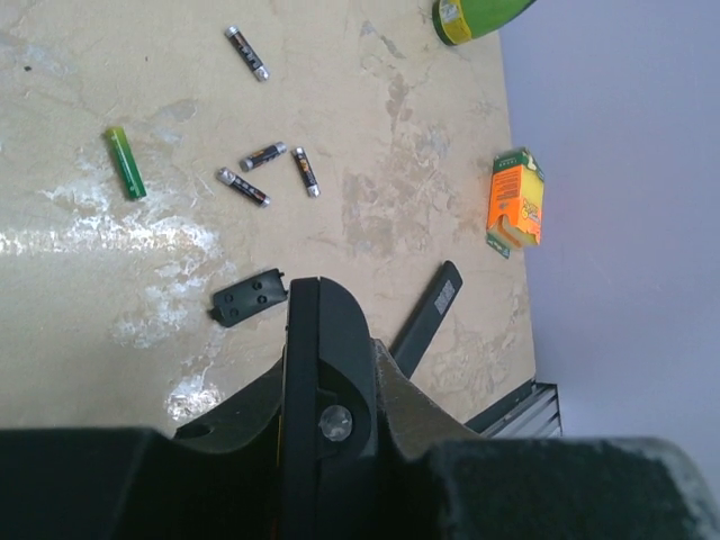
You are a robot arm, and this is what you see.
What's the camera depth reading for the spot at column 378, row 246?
44.1 cm
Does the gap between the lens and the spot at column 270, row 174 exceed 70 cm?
no
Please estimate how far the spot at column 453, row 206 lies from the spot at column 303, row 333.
48.6 cm
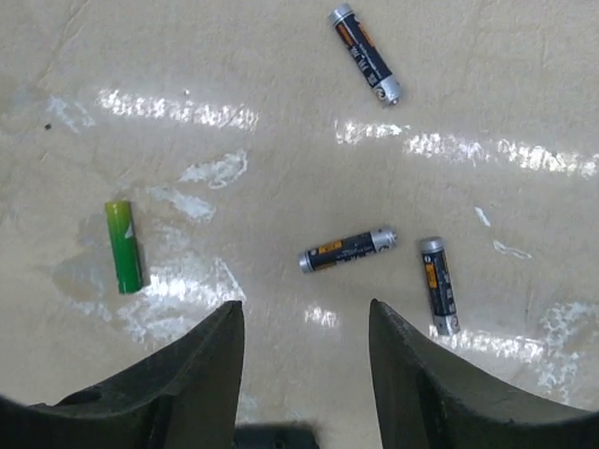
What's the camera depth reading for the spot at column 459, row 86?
19.3 cm
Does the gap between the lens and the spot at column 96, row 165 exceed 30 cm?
no
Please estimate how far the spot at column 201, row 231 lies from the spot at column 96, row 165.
5.8 cm
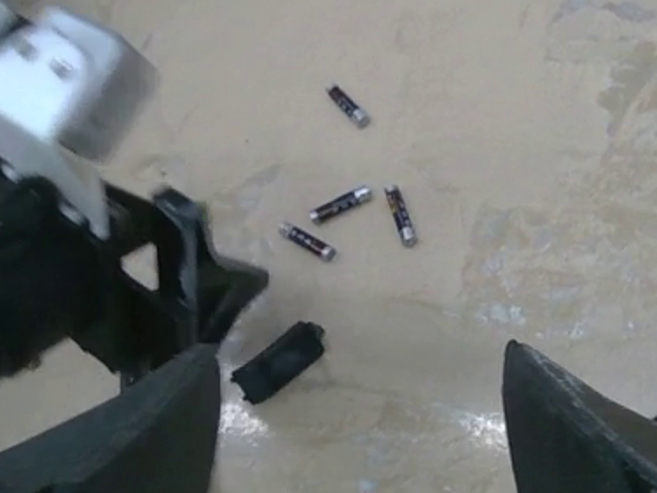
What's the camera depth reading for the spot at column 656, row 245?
38.8 cm
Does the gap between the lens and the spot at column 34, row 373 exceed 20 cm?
yes
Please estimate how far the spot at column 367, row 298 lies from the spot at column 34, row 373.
24.4 cm
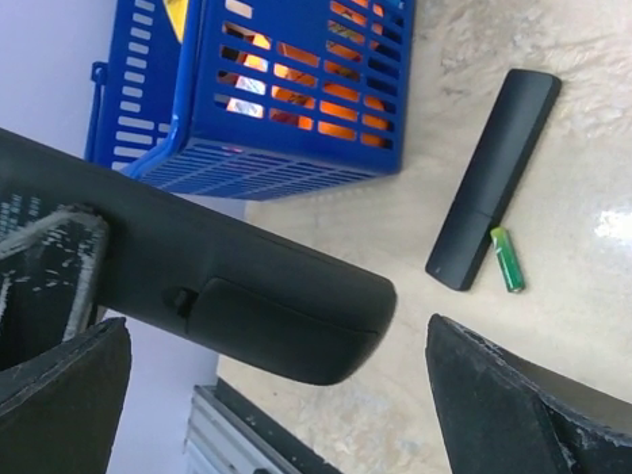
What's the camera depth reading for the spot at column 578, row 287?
31.5 cm
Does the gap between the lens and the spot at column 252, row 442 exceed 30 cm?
yes
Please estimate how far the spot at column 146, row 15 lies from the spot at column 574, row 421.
60.9 cm
